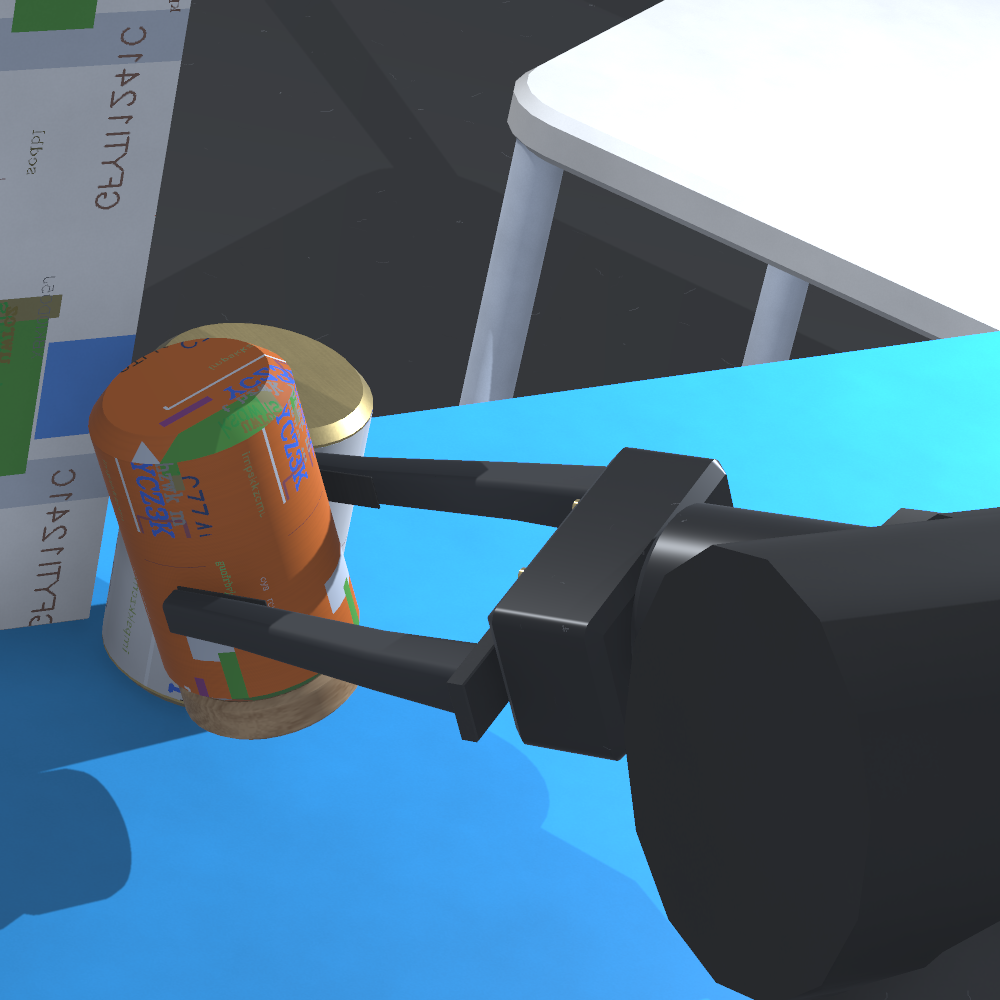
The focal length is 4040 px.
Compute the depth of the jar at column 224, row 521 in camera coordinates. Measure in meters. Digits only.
1.20

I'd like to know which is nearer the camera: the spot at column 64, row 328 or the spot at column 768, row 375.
spot at column 64, row 328

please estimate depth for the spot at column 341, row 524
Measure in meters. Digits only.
1.31

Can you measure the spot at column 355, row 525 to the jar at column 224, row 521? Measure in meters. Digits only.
0.24

